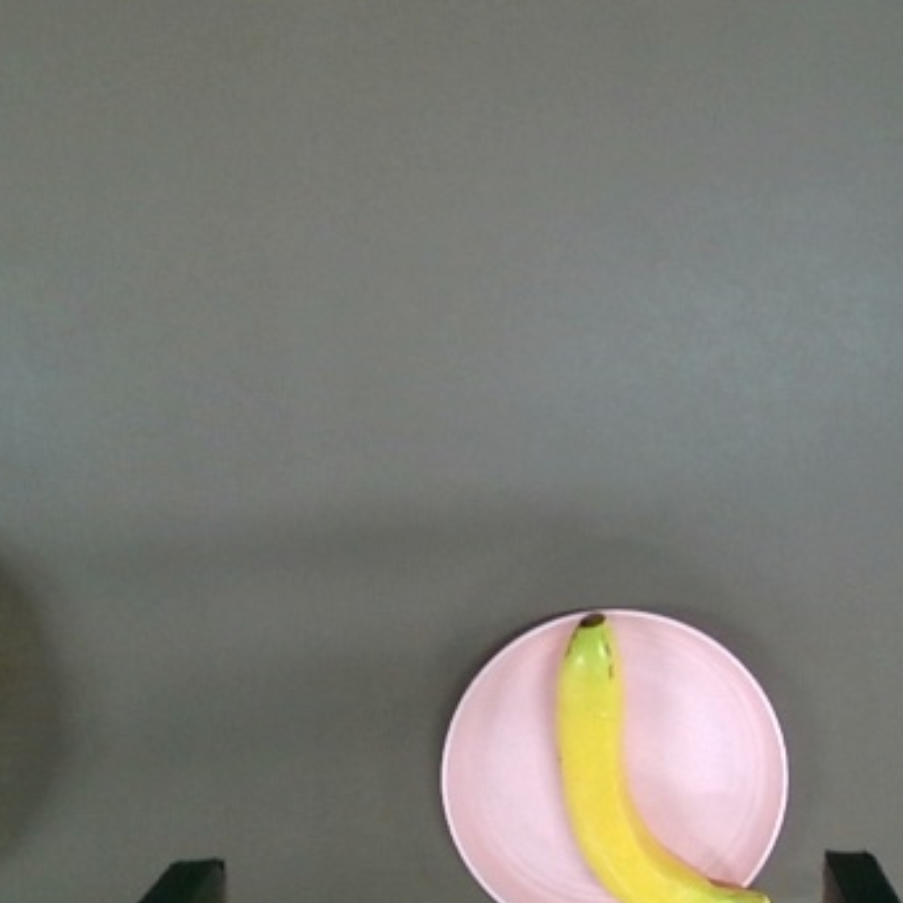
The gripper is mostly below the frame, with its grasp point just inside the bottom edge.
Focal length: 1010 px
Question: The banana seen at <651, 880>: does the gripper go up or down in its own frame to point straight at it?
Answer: down

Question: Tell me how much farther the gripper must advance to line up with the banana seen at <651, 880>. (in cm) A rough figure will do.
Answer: 38 cm

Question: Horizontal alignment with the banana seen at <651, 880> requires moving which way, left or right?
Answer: right

